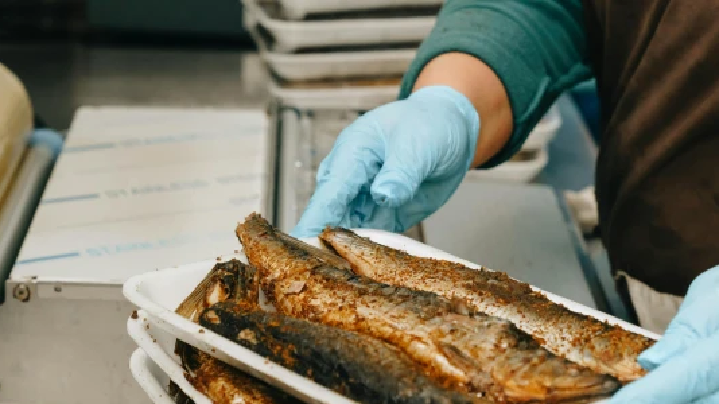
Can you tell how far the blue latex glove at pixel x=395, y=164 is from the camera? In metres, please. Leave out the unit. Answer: 0.714
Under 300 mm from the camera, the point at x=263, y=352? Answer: No
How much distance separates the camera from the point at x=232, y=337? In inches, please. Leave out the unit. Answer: 21.5
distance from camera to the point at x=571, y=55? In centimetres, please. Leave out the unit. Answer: 83.0
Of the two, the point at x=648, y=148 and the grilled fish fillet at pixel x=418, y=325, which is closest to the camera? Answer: grilled fish fillet at pixel x=418, y=325
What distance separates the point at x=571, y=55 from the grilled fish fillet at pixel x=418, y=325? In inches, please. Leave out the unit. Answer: 14.4
